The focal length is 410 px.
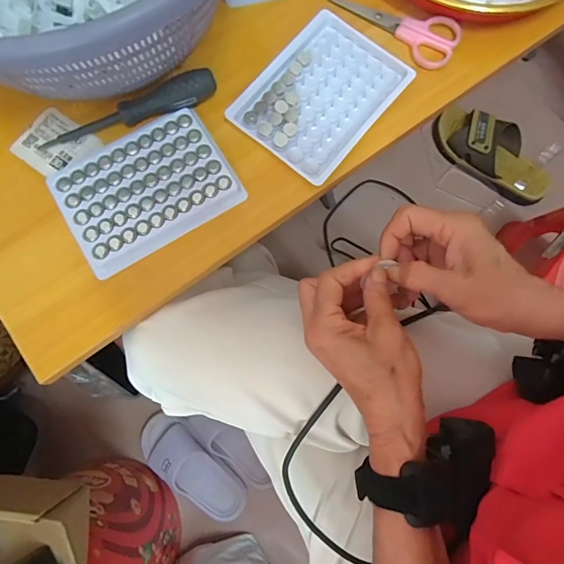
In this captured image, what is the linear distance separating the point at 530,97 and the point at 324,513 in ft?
3.030

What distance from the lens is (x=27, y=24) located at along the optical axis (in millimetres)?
304

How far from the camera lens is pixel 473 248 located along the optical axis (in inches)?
10.62

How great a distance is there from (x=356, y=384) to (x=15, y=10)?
361 mm

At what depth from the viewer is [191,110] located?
12.95 inches

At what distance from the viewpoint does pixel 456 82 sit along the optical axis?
34.8 cm

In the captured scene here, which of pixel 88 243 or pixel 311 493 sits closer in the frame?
pixel 88 243

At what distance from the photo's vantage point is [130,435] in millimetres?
760

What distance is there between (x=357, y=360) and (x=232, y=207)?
0.491 feet

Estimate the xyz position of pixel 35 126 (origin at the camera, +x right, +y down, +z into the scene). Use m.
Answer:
(-0.198, -0.125, 0.330)

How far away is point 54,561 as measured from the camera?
0.391m

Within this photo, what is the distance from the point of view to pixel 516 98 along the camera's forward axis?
865 mm

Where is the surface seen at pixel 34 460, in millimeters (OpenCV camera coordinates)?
(-492, 354, 814)

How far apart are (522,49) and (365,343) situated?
0.305 meters

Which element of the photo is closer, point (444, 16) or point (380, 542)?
point (380, 542)

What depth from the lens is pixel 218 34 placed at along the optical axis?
0.359 metres

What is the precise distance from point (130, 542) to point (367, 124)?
57.1 cm

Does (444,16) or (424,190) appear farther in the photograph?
(424,190)

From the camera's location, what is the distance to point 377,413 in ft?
0.823

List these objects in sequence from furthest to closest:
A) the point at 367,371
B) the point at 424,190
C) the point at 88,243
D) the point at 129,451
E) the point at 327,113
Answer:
the point at 424,190 → the point at 129,451 → the point at 327,113 → the point at 88,243 → the point at 367,371

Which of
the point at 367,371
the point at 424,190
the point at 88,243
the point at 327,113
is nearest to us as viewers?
the point at 367,371

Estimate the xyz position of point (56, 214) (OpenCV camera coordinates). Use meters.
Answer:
(-0.172, -0.052, 0.314)

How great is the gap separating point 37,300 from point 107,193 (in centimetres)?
9.4
